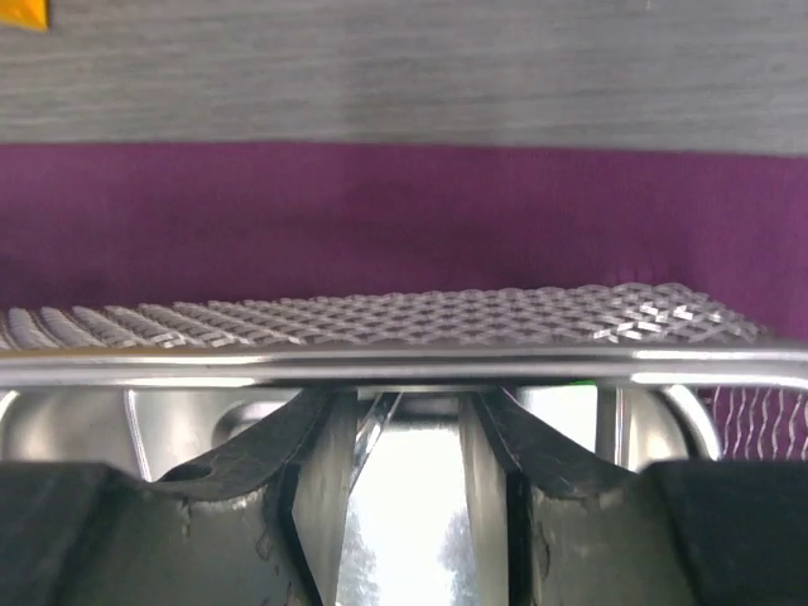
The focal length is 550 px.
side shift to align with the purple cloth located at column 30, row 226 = left: 110 mm
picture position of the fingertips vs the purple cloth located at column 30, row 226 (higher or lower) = lower
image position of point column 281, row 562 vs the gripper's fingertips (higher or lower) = lower
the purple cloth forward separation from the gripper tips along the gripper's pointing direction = 39 mm
